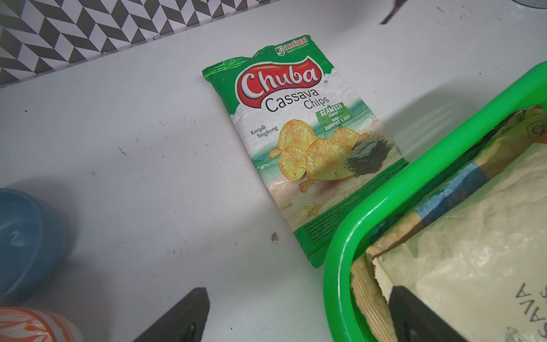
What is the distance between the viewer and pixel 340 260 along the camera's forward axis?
0.143 meters

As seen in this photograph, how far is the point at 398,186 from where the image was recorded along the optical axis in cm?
15.6

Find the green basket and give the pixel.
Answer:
(385, 201)

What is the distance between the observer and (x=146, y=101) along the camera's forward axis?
29.3 centimetres

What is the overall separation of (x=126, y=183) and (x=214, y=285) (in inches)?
6.66

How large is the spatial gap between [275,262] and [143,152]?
0.226 metres

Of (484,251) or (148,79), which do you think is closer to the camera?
(484,251)

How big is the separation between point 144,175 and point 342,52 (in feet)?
1.177

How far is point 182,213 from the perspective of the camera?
23.4cm

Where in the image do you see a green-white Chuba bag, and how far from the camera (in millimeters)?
[310,142], 267 millimeters

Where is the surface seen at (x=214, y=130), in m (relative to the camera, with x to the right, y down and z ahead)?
(-0.108, -0.071, 0.276)

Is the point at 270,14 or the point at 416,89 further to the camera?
the point at 270,14

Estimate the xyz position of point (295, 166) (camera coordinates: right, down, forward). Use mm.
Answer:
(7, -20, 254)

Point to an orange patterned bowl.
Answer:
(29,325)

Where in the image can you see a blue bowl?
[26,236]

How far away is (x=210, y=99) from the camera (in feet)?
0.968

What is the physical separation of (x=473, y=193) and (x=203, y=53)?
415 millimetres

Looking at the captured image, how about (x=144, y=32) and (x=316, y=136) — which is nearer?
(x=316, y=136)

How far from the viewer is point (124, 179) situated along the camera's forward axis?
247 millimetres

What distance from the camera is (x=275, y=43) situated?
33.9cm

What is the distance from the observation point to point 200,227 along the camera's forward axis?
0.752 ft
